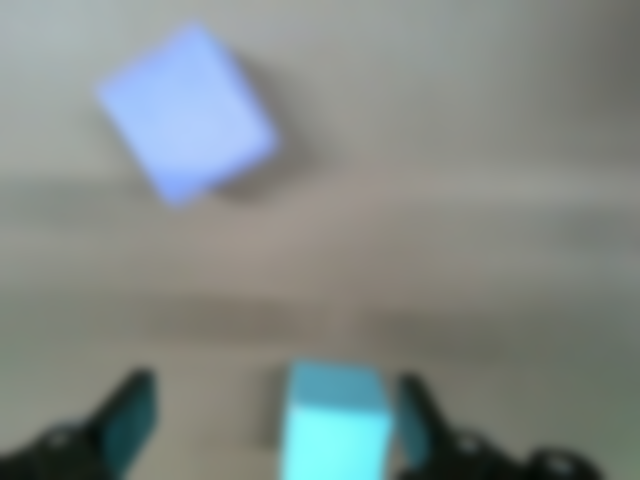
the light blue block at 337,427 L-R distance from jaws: 3 centimetres right
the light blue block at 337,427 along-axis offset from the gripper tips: 7 centimetres
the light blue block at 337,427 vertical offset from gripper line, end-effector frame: 5 centimetres down
